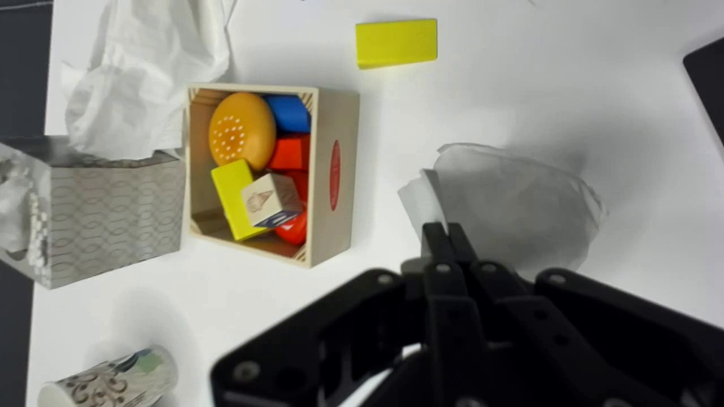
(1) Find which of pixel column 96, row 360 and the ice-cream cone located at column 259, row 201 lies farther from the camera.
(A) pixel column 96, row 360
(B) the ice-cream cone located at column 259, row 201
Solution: (A)
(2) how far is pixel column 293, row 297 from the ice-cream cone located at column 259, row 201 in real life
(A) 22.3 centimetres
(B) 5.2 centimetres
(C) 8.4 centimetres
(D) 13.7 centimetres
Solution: (D)
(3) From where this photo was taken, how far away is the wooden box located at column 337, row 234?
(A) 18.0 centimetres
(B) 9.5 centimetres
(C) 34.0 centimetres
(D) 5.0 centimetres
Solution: (C)
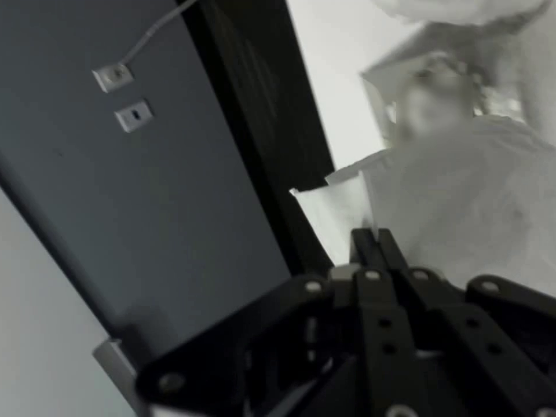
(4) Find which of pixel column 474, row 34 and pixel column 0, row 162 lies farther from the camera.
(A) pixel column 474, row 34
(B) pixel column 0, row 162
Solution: (B)
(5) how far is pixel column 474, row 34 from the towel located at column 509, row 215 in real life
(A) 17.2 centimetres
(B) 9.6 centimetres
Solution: (A)
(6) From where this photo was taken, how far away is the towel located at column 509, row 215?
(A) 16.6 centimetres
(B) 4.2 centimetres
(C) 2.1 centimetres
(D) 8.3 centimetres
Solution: (A)
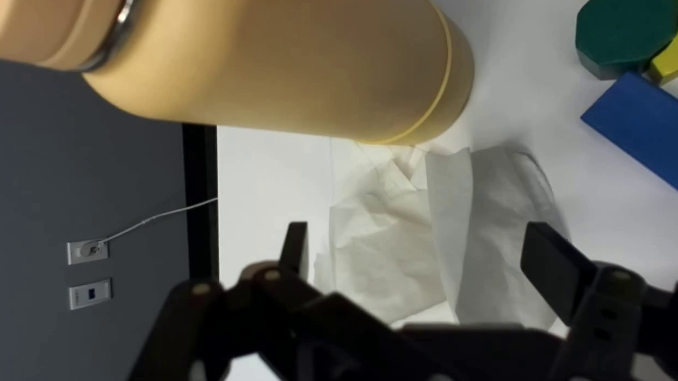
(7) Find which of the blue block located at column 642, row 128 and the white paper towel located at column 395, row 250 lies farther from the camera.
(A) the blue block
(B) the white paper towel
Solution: (B)
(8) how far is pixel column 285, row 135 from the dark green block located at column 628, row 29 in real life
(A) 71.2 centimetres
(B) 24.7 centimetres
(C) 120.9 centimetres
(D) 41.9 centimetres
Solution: (B)
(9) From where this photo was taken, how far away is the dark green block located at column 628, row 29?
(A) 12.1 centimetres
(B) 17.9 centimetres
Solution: (B)
